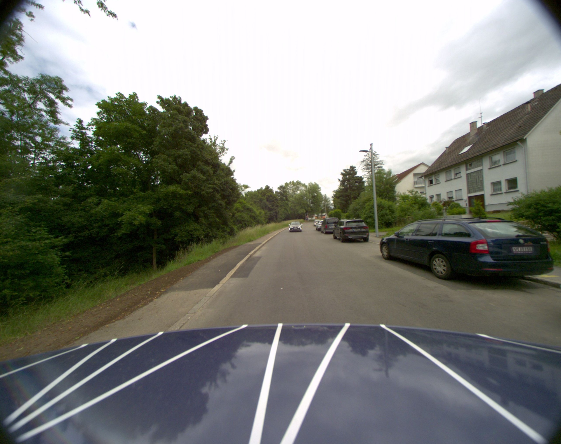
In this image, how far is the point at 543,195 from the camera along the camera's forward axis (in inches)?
695

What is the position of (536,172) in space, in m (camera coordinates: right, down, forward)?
(22.77, -4.37, 17.71)

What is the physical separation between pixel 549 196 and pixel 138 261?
117 feet

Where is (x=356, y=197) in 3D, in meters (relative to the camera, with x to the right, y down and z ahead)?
(22.29, -7.24, 58.42)

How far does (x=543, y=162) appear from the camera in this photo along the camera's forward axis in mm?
17710

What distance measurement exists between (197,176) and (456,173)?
31001 millimetres

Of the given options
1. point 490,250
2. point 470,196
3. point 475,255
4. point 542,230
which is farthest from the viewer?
point 470,196

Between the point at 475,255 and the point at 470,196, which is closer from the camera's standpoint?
the point at 475,255

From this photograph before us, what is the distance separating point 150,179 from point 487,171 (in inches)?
1309

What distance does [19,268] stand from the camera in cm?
741

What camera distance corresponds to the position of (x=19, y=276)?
7345 mm

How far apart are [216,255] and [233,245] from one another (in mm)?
3518

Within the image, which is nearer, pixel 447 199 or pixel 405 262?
pixel 405 262

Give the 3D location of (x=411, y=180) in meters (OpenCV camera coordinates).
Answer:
(25.89, -8.15, 39.53)

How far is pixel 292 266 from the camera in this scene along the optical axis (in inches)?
358

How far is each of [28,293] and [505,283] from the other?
48.7 ft

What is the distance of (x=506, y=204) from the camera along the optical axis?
780 inches

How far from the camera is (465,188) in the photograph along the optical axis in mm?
24426

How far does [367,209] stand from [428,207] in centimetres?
1001

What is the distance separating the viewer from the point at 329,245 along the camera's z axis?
16458 mm

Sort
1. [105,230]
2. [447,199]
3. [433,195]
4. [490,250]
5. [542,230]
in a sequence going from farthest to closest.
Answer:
[433,195] > [447,199] > [105,230] > [542,230] > [490,250]

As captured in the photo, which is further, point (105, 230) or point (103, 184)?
point (103, 184)

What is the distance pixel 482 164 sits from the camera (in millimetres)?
22097
